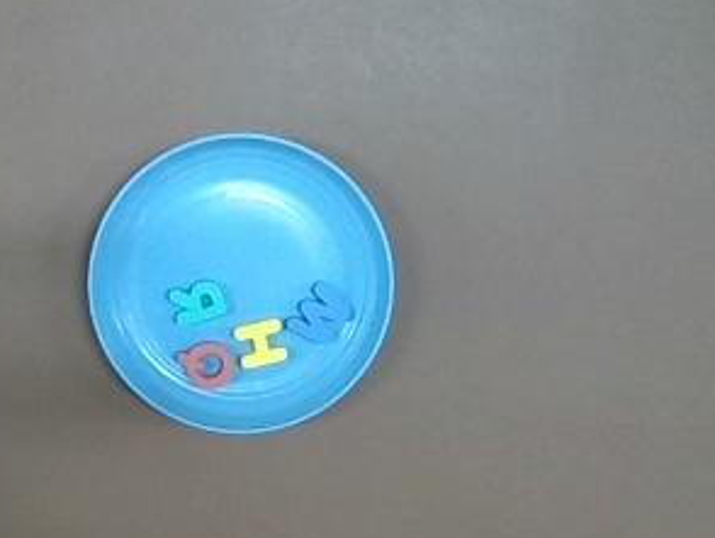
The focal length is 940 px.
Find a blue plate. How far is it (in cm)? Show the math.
Position in the image: (241, 286)
Endpoints: (88, 283), (392, 283)
Size in pixels = 392 - 88 = 304 px
Actual size ≈ 19.7 cm
Distance = focal length · actual size / size in pixels = 940 · 19.7 / 304 = 60.9 cm
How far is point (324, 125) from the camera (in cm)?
61.4
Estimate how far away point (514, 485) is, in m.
0.664
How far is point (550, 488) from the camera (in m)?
0.665
